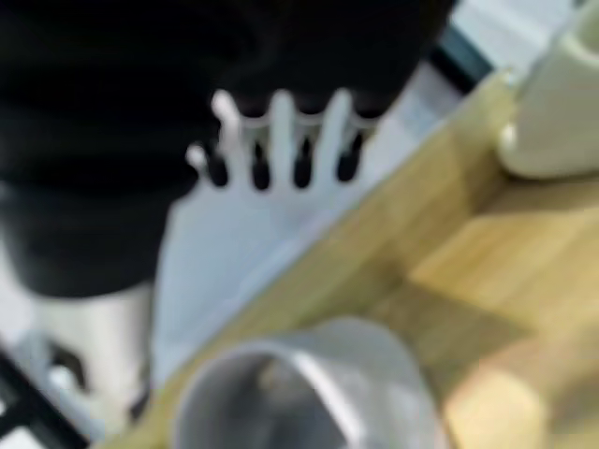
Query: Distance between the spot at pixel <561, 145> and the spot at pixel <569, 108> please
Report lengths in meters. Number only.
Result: 0.024
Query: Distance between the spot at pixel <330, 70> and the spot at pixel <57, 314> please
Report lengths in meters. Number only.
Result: 0.124
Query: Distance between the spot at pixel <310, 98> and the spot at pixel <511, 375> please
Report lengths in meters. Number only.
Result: 0.135
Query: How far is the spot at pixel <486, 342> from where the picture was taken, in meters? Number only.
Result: 0.154
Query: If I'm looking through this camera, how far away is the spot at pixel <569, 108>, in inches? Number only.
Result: 7.2
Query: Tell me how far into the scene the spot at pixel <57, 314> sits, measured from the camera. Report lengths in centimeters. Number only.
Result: 11.0
